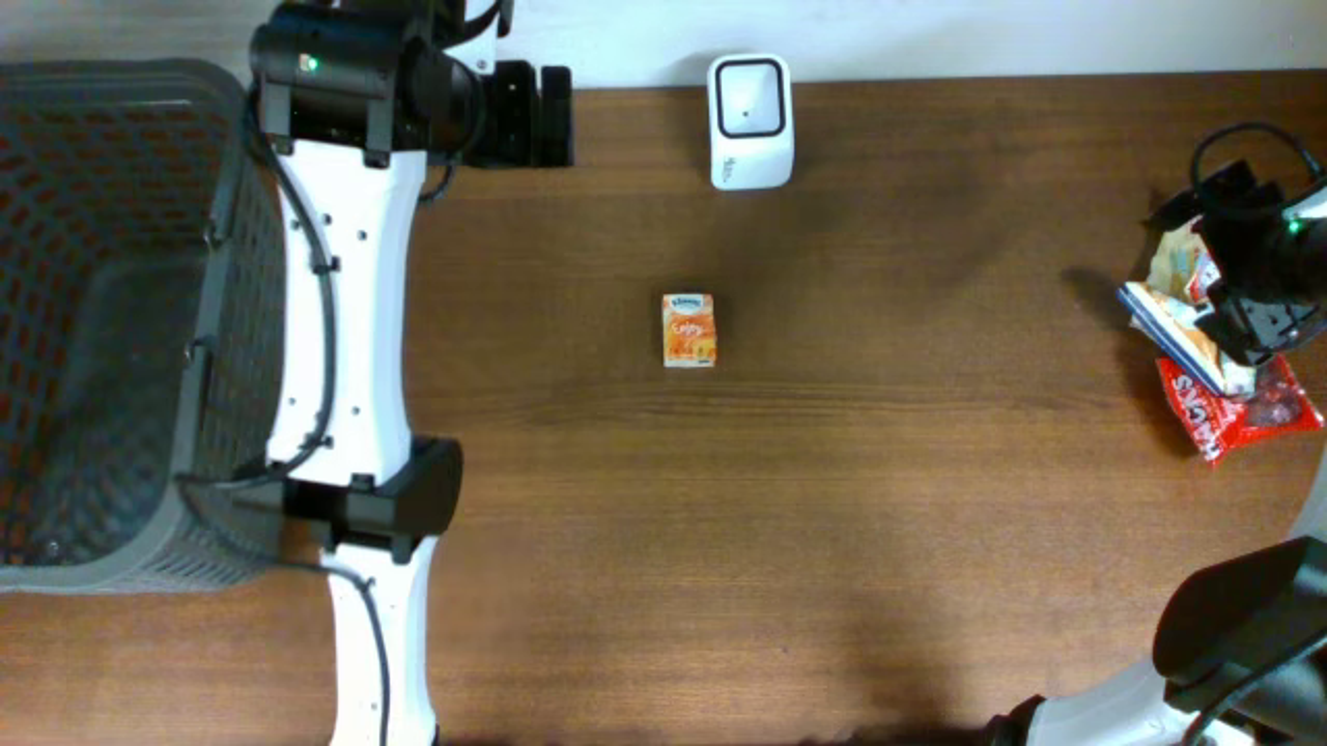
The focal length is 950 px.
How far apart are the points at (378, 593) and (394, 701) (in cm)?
8.9
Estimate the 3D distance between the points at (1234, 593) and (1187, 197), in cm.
33.4
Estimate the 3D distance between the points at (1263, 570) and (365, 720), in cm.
54.5
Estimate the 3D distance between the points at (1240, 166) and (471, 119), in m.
0.539
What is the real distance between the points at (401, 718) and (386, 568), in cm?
12.5
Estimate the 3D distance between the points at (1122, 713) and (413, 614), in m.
0.452
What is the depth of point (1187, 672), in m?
0.473
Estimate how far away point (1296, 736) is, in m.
0.471
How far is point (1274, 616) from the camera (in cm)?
43.1
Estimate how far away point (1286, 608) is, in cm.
42.5
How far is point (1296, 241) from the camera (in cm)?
61.3
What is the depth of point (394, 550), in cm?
58.5
